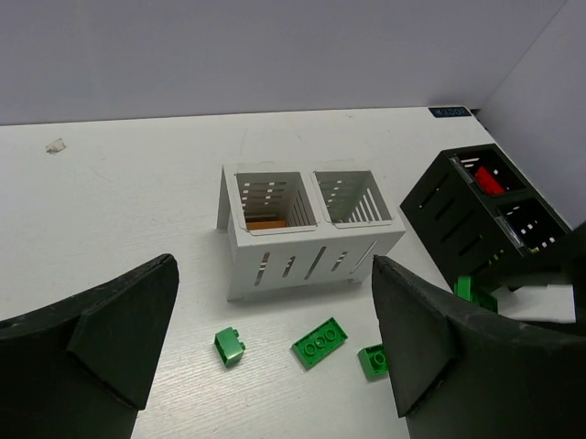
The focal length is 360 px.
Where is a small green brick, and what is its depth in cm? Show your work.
Pixel: (328, 336)
Opposite edges: (311, 332), (328, 354)
Span in pixels = sqrt((328 - 311)^2 + (354 - 332)^2) = 28 px
Actual span ≈ 3.3 cm
Distance from the camera = focal length * actual span / span in pixels = 360 * 3.3 / 28 = 42.4 cm
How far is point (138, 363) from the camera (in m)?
0.112
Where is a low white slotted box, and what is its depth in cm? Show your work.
Pixel: (336, 208)
Opposite edges: (301, 164), (319, 283)
Span in pixels = sqrt((319 - 301)^2 + (283 - 164)^2) = 120 px
Actual span ≈ 15.0 cm
Distance from the camera = focal length * actual span / span in pixels = 360 * 15.0 / 120 = 45.0 cm
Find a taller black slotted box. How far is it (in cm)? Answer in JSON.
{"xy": [474, 212], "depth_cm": 46.1}
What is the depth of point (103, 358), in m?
0.091
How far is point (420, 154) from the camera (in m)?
0.688
